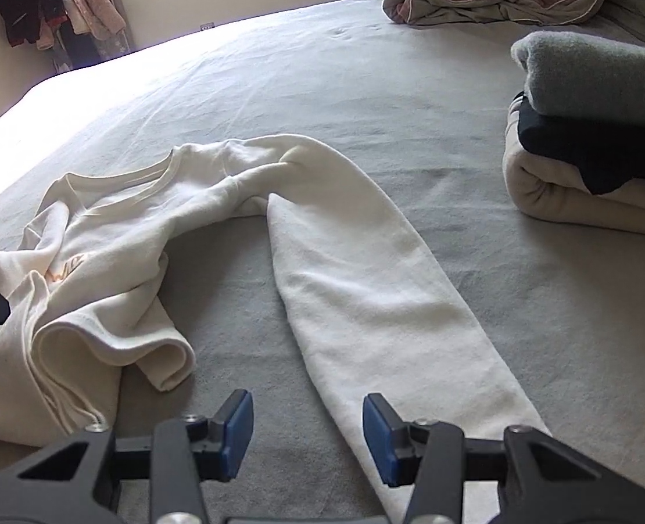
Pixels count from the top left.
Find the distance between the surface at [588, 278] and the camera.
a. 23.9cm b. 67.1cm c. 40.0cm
a. 23.9cm
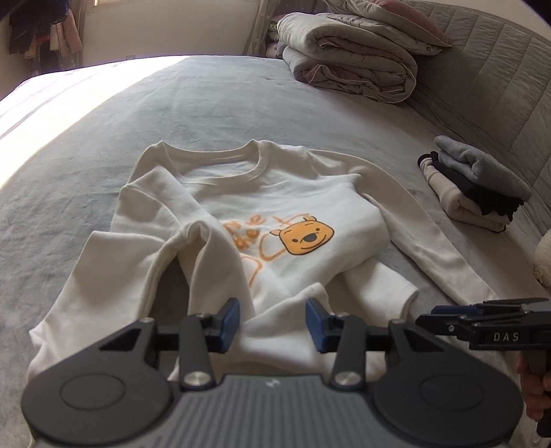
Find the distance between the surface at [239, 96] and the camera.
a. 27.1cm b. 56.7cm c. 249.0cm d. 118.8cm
b. 56.7cm
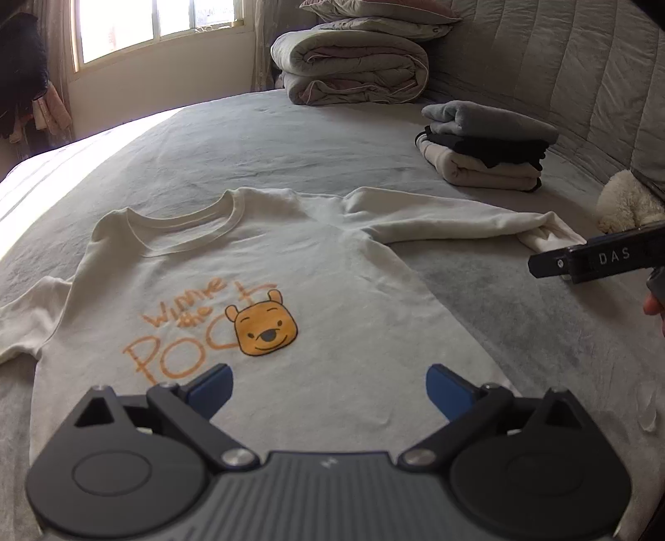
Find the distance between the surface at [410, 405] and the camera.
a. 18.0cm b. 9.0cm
a. 18.0cm
